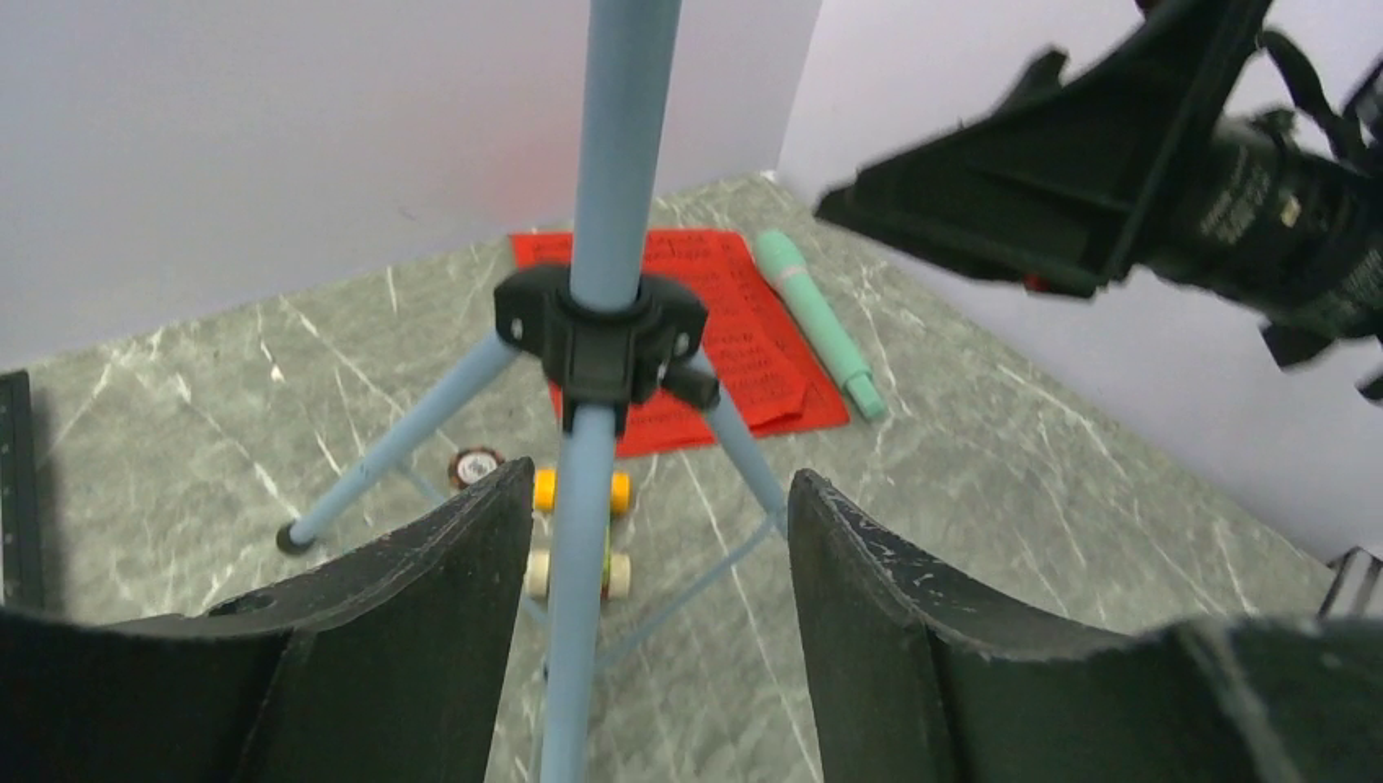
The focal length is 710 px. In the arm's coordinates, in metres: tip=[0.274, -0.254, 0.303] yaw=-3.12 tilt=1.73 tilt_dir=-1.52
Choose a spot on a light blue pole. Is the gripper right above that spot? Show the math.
Light blue pole: pixel (631, 36)
Going straight down, the gripper lands: below the image
Error right in the image ≈ -0.020 m
Error up in the image ≈ 0.062 m
Image right, in the arm's axes = (cos(yaw), sin(yaw)) = (cos(-3.12), sin(-3.12)) = (-1.000, -0.022)
Image up, in the arm's axes = (-sin(yaw), cos(yaw)) = (0.022, -1.000)
Move = error right * image right + error up * image up = -0.020 * (-1.000, -0.022) + 0.062 * (0.022, -1.000) = (0.021, -0.062) m
New position = tip + move = (0.274, -0.254) + (0.021, -0.062) = (0.295, -0.316) m
Length of the move = sqrt(0.021^2 + (-0.062)^2) = 0.065 m
Lined up (within 0.02 m)? 0.065 >= 0.02, so no
